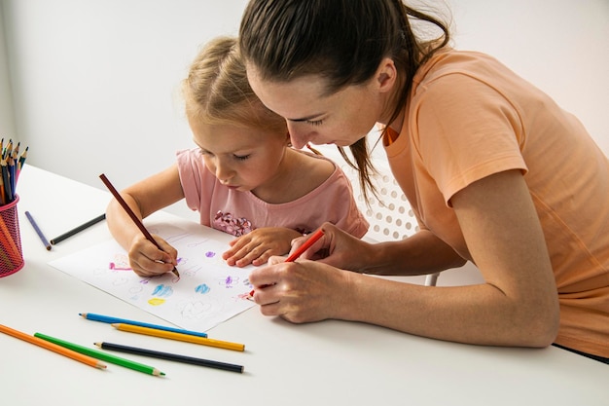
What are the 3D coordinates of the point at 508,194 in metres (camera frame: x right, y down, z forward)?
(0.24, -0.01, 0.71)

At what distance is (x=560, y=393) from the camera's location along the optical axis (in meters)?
0.71

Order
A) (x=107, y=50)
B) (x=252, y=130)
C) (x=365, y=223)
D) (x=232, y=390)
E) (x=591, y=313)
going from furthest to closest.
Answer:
(x=107, y=50) > (x=365, y=223) > (x=252, y=130) > (x=591, y=313) > (x=232, y=390)

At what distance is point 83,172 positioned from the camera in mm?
2803

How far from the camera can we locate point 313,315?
0.82m

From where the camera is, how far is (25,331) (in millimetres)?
791

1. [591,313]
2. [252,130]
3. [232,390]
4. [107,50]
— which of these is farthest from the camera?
[107,50]

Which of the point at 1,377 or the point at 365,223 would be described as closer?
the point at 1,377

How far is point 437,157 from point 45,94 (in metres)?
2.49

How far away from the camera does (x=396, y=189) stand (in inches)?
59.0

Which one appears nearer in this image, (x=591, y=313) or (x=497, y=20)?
(x=591, y=313)

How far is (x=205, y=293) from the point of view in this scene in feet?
2.97

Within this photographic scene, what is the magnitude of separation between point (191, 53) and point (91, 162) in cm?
89

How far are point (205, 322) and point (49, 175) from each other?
734 mm

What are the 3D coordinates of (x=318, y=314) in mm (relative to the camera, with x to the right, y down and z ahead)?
(20, 155, 825)

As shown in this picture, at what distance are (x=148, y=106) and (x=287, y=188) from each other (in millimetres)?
1276

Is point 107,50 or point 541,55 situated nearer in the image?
point 541,55

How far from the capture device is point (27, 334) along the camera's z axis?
2.56 feet

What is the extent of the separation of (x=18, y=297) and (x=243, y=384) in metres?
0.39

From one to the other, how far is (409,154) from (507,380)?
14.1 inches

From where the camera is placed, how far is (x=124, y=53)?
7.76ft

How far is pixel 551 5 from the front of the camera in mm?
1367

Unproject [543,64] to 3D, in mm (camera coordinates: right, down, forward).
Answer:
(569, -329, 1420)
